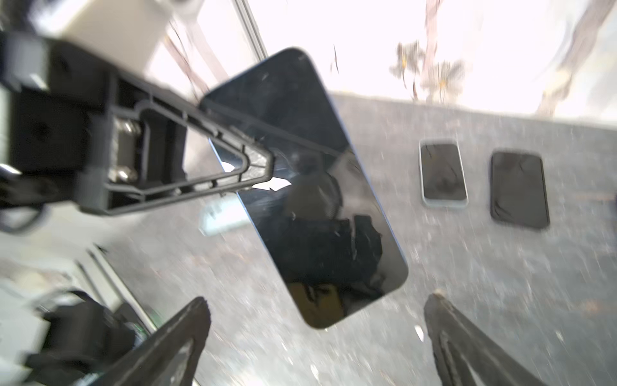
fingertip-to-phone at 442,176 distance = 0.422 m
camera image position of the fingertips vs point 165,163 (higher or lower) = lower
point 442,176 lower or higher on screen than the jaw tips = higher
